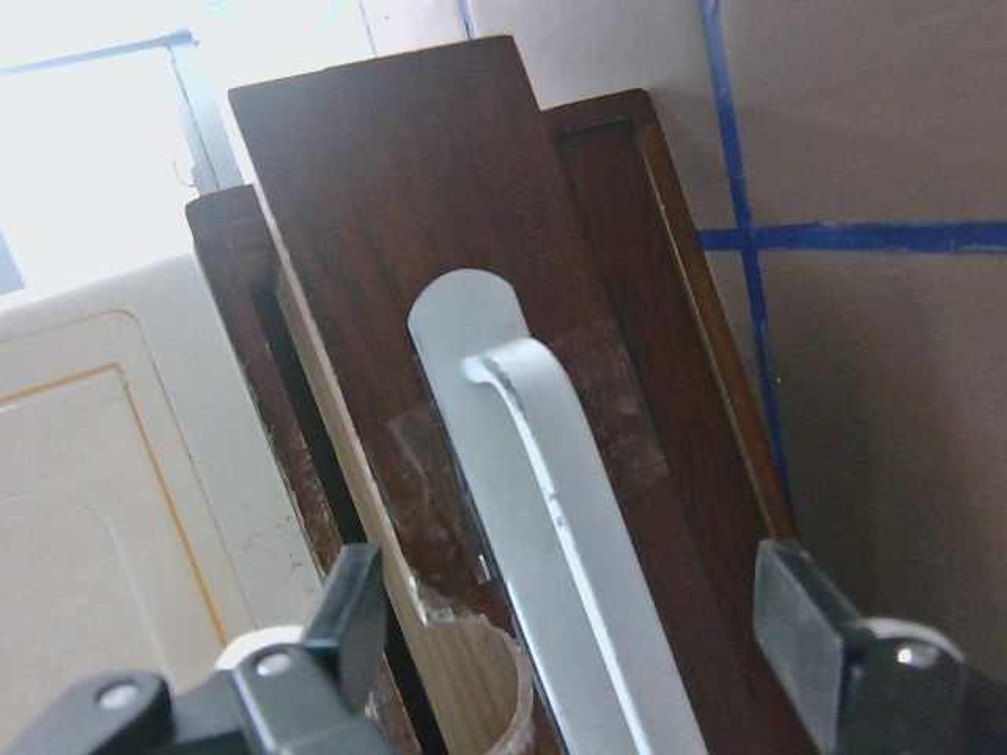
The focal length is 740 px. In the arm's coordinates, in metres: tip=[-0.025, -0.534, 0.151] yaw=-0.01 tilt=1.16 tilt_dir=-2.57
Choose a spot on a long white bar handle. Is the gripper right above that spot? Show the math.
Long white bar handle: pixel (545, 488)
Where the gripper would land: (579, 548)
Gap right in the image ≈ -0.011 m
Gap up in the image ≈ 0.010 m
Image right, in the arm's axes = (cos(yaw), sin(yaw)) = (cos(-0.01), sin(-0.01)) = (1.000, -0.010)
Image up, in the arm's axes = (-sin(yaw), cos(yaw)) = (0.010, 1.000)
Move = gap right · image right + gap up · image up = -0.011 · (1.000, -0.010) + 0.010 · (0.010, 1.000) = (-0.011, 0.010) m
New position = tip + move = (-0.025, -0.534) + (-0.011, 0.010) = (-0.036, -0.524) m
Distance to move = √((-0.011)² + 0.010²) = 0.015 m
Lined up (within 0.02 m)? 0.015 < 0.02, so yes
